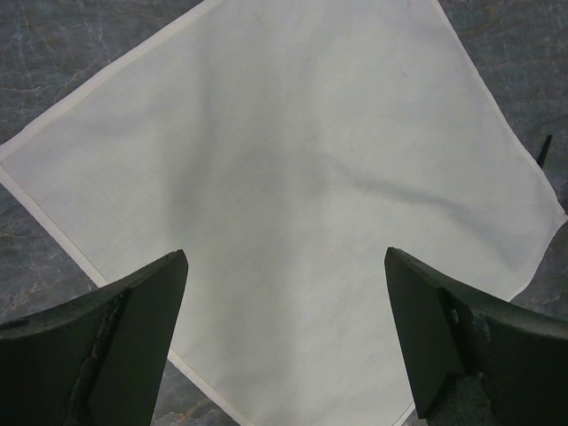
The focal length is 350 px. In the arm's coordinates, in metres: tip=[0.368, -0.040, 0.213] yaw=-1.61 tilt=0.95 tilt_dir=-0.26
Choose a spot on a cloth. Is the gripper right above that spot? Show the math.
Cloth: pixel (280, 141)
Spot straight below the gripper: (228, 241)
Gap right in the picture ≈ 0.052 m
Gap up in the picture ≈ 0.101 m
Picture right, in the arm's axes = (cos(yaw), sin(yaw)) = (cos(-1.61), sin(-1.61)) = (-0.039, -0.999)
Picture up, in the arm's axes = (-sin(yaw), cos(yaw)) = (0.999, -0.039)
Move = gap right · picture right + gap up · picture up = 0.052 · (-0.039, -0.999) + 0.101 · (0.999, -0.039) = (0.099, -0.056) m
Goal = tip + move = (0.368, -0.040) + (0.099, -0.056) = (0.467, -0.096) m
Distance to move = √(0.099² + (-0.056)²) = 0.114 m
Lined up (within 0.02 m)? 0.114 ≥ 0.02, so no
